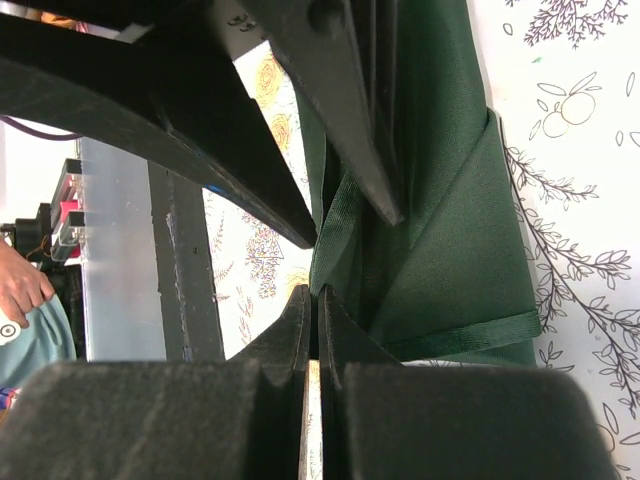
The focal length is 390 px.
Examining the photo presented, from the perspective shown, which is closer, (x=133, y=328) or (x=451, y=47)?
(x=451, y=47)

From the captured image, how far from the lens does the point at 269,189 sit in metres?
0.14

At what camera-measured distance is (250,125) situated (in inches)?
5.52

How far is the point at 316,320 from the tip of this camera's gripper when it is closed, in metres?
0.04

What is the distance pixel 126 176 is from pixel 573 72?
519 mm

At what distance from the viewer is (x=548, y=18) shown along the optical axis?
13.1 cm

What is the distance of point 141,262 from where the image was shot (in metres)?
0.47

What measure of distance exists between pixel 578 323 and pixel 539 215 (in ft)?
0.12

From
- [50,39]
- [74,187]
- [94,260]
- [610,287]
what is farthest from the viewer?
[74,187]

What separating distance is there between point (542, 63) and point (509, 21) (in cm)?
2.2

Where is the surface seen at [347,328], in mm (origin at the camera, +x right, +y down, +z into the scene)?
(7, 21, 100)

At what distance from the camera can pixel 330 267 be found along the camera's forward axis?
145mm

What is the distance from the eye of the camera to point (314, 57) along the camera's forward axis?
0.09 metres

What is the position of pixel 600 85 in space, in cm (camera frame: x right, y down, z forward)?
(8.7, -4.9, 12.0)

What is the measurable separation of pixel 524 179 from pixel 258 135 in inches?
3.79

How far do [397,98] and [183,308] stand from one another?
0.29 metres

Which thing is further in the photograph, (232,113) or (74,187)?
(74,187)

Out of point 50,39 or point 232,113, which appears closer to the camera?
point 50,39

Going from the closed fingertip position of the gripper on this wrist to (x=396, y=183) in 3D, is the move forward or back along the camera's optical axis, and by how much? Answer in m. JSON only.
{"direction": "back", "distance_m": 0.021}

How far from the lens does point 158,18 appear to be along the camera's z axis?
0.10 m

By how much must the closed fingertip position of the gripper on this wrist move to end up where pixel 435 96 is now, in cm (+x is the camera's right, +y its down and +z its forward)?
(4.6, -7.6, 0.2)

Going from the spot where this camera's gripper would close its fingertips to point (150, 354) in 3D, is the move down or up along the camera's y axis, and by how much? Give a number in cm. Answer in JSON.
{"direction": "down", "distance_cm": 10.7}

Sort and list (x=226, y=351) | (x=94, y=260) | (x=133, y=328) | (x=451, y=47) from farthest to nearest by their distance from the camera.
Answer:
1. (x=94, y=260)
2. (x=133, y=328)
3. (x=226, y=351)
4. (x=451, y=47)

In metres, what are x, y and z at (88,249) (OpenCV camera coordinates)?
(-0.429, 0.010, 0.721)

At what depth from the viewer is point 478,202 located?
140mm

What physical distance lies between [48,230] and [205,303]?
807mm

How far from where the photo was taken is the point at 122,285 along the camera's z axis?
539 millimetres
